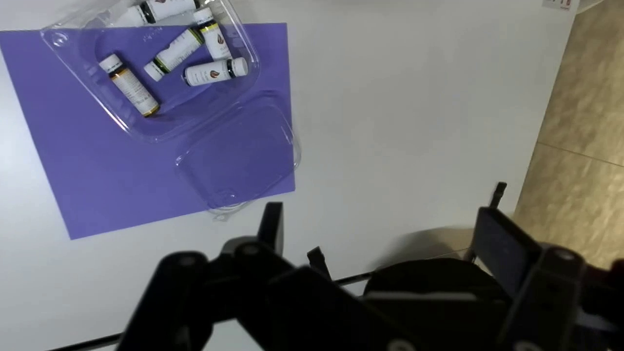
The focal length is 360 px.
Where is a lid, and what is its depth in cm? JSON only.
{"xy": [238, 154], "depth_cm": 54.0}
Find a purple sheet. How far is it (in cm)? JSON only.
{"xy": [53, 146], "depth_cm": 43.5}
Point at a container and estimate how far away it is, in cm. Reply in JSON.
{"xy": [150, 130], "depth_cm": 47.5}
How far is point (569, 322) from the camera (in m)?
0.08
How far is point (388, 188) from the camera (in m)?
0.70
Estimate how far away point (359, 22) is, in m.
0.55
